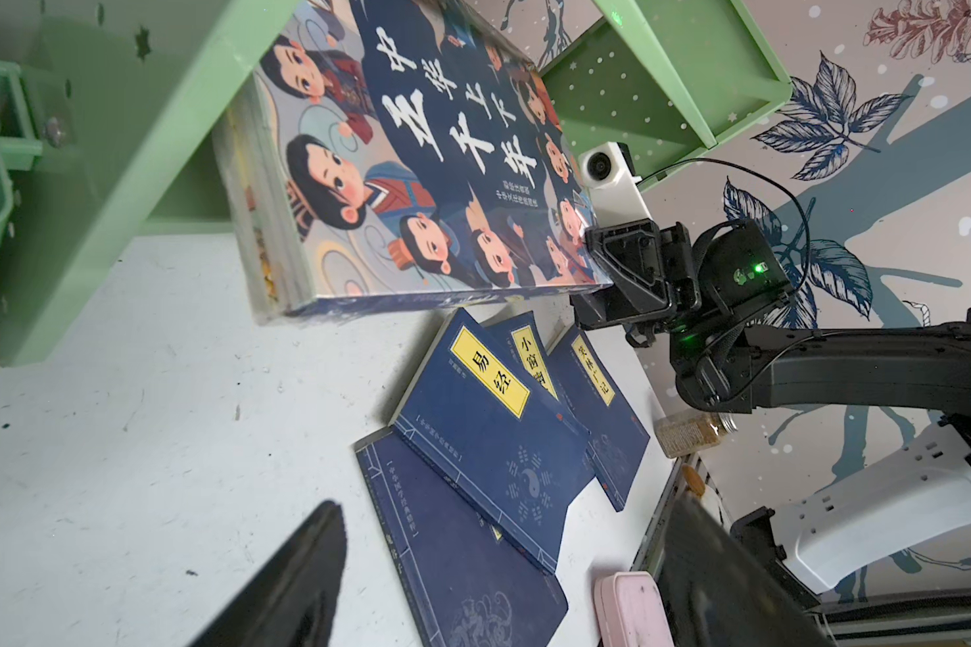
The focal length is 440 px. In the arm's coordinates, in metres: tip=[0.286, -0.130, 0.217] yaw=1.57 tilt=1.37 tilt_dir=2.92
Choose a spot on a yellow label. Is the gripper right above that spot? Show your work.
Yellow label: at (469, 350)
Spot straight below the gripper: (144, 645)
Error right in the image ~ 0.155 m
Error up in the image ~ 0.210 m
Image right, in the arm's axes = (cos(yaw), sin(yaw)) = (cos(1.57), sin(1.57)) = (0.001, 1.000)
Image up, in the arm's axes = (-sin(yaw), cos(yaw)) = (-1.000, 0.001)
Move = error right * image right + error up * image up = 0.155 * (0.001, 1.000) + 0.210 * (-1.000, 0.001) = (-0.210, 0.155) m
Goal = tip + move = (0.286, -0.130) + (-0.210, 0.155) = (0.076, 0.025) m
Length of the move = sqrt((-0.210)**2 + 0.155**2) = 0.261 m
Lined up (within 0.02 m)? 0.261 >= 0.02, so no
